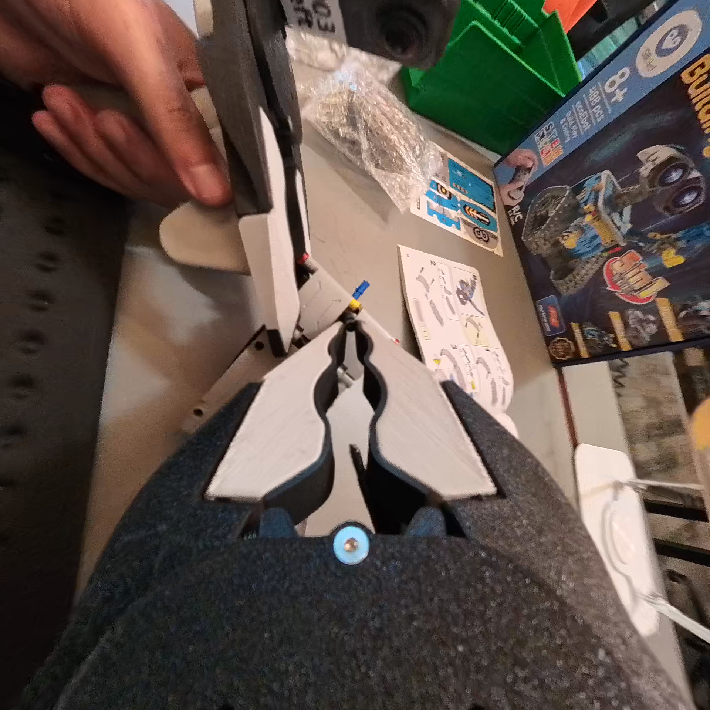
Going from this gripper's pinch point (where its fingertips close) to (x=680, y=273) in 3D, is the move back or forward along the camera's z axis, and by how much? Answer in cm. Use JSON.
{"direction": "forward", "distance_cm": 14.7}

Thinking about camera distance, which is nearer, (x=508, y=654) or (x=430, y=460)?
(x=508, y=654)

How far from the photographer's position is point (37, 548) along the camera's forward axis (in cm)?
13.0

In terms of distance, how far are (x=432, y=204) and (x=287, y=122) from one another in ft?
0.86

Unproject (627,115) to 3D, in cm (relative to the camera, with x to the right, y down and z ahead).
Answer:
(29.1, -25.5, 31.8)

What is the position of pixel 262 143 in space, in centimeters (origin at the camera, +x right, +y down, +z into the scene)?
(-3.5, -8.0, 11.3)

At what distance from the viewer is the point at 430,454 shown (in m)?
0.07

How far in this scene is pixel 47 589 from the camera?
0.13 metres

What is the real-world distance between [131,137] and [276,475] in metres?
0.16

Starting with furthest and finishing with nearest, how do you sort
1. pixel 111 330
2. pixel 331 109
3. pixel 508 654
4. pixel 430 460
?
pixel 331 109 → pixel 111 330 → pixel 430 460 → pixel 508 654

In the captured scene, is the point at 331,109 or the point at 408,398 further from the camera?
the point at 331,109

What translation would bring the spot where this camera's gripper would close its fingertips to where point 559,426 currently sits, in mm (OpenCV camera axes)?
(272, 110, 243)

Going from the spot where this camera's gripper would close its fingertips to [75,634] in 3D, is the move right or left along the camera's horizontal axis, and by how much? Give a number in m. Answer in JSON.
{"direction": "left", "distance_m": 0.041}

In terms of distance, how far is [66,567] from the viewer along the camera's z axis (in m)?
0.14

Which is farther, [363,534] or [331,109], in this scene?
[331,109]

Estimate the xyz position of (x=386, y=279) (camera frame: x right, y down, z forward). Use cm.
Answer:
(3.1, -7.5, 29.6)

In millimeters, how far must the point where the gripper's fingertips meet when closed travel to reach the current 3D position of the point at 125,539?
116

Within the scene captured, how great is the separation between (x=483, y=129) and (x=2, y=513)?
0.60 metres

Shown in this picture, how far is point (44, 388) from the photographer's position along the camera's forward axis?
0.462 ft

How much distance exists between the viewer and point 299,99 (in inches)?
11.52

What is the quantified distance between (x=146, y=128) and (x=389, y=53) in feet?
0.40

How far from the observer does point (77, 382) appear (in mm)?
150

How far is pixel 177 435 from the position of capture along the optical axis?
17.8 cm

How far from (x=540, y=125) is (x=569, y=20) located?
0.30 meters

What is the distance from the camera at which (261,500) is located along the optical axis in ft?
0.20

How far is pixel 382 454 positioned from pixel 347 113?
0.31 metres

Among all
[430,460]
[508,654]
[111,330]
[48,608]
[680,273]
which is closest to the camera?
[508,654]
